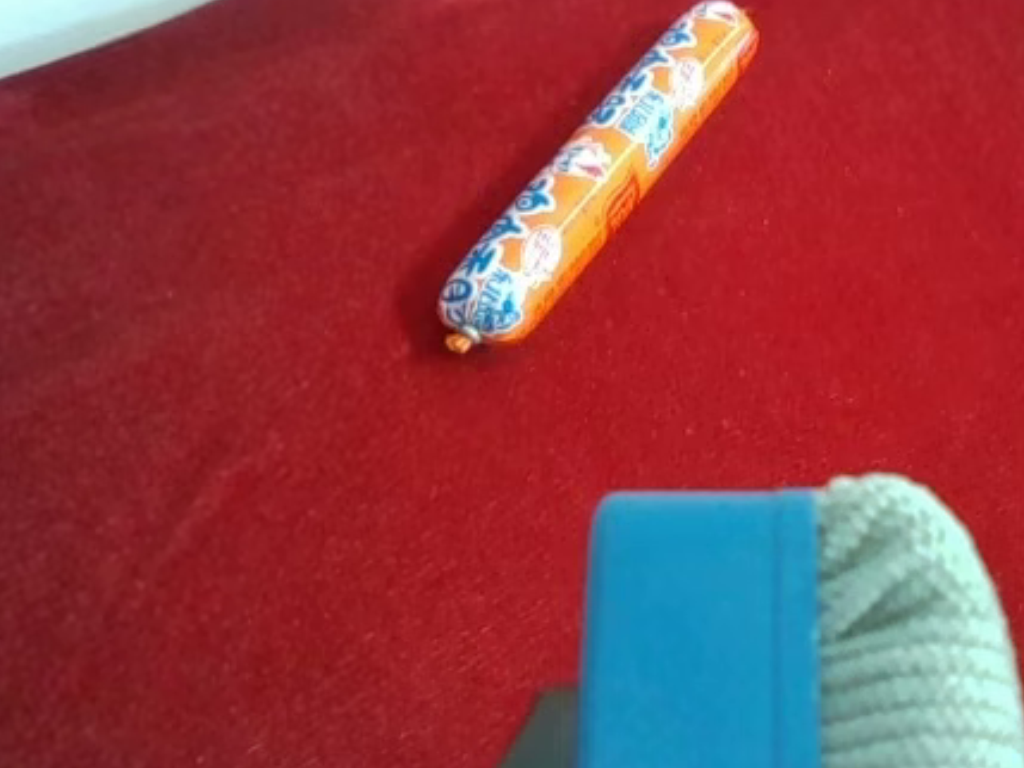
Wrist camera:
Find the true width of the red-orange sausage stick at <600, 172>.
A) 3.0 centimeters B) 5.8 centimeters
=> A
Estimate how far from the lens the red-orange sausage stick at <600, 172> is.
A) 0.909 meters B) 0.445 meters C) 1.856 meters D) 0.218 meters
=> B
